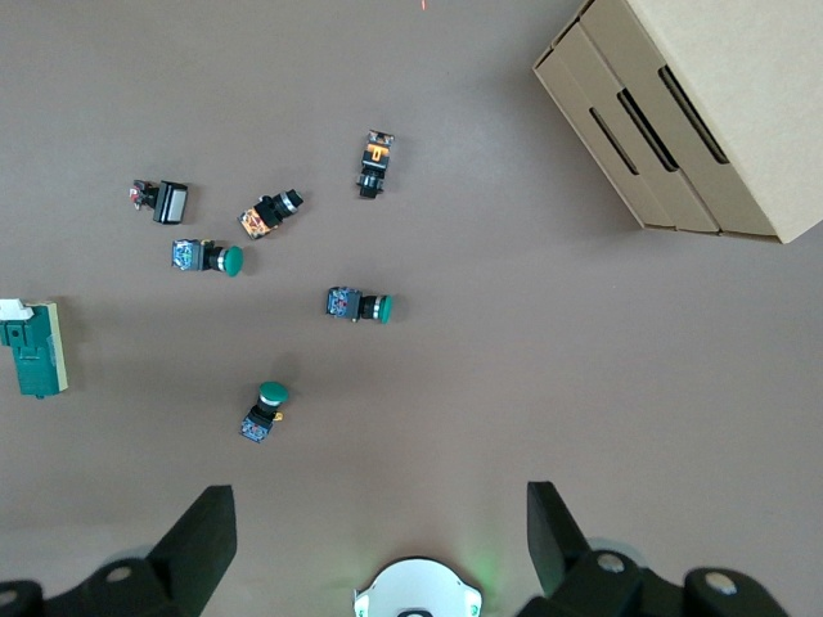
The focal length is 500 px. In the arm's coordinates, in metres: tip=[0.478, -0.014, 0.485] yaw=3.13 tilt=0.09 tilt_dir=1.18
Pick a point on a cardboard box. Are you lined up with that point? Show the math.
Cardboard box: pixel (689, 97)
Where the gripper would land: (414, 281)
Offset right in the image ~ 0.211 m
Offset up in the image ~ 0.170 m
Image right, in the arm's axes = (cos(yaw), sin(yaw)) = (cos(3.13), sin(3.13)) = (-1.000, 0.012)
Image up, in the arm's axes = (-sin(yaw), cos(yaw)) = (-0.012, -1.000)
Move = offset right * image right + offset up * image up = 0.211 * (-1.000, 0.012) + 0.170 * (-0.012, -1.000) = (-0.213, -0.167) m
Goal = tip + move = (0.478, -0.014) + (-0.213, -0.167) = (0.265, -0.181) m
Distance to move = sqrt((-0.213)**2 + (-0.167)**2) = 0.271 m
Lined up (within 0.02 m)? 0.271 >= 0.02, so no
